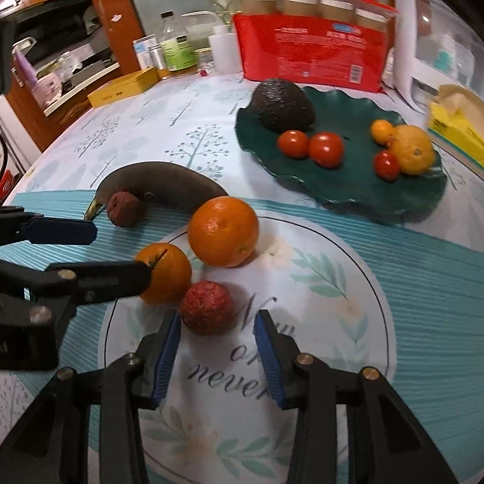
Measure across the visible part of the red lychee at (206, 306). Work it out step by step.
Physical span ≈ 3.1 cm
Endpoints: (204, 280), (209, 335)
Span in the image = sqrt((209 - 204)^2 + (335 - 280)^2) = 55 px
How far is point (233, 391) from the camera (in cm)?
11.4
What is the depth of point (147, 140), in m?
0.270
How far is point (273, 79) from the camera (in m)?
0.184
